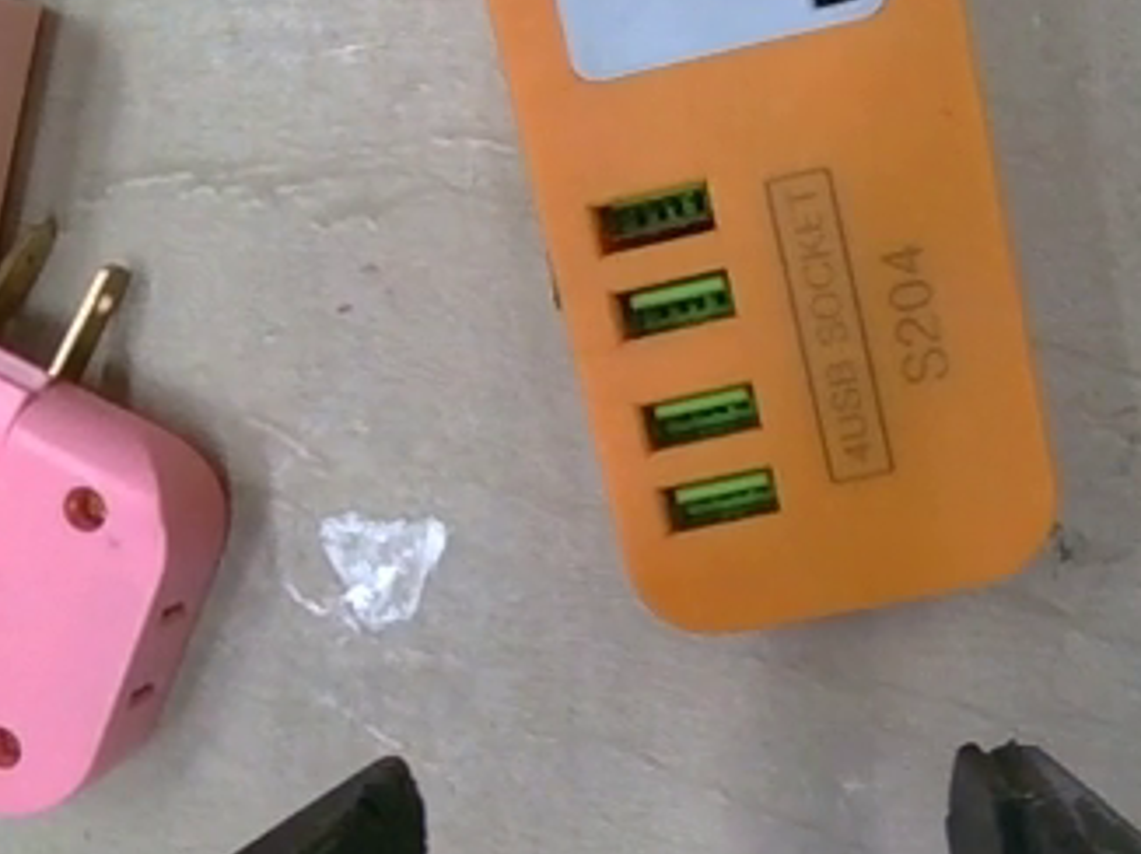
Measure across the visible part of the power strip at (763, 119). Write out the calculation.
Physical size ≈ 4.8 cm
Edges: (529, 166), (975, 77)
Apparent size = √((975 − 529)² + (166 − 77)²) = 455 px
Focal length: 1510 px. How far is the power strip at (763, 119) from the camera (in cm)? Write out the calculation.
Distance from the camera = focal length × physical size ÷ apparent size = 1510 × 4.8 ÷ 455 = 15.9 cm
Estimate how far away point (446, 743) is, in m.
0.207
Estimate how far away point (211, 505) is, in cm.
19.9
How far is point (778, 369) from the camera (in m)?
0.162
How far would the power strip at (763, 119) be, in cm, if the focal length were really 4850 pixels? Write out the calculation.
Distance from the camera = focal length × physical size ÷ apparent size = 4850 × 4.8 ÷ 455 = 51.2 cm
